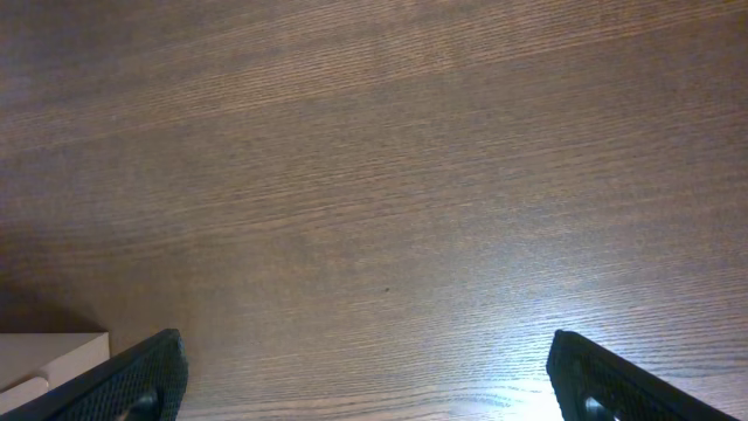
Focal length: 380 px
[INFO] approach-axis distance from the jaw tips to the container at pixel x=48, y=358: 12.3 cm
[INFO] TCP correction for the container at pixel x=48, y=358: Left by 22.7 cm, down by 13.4 cm
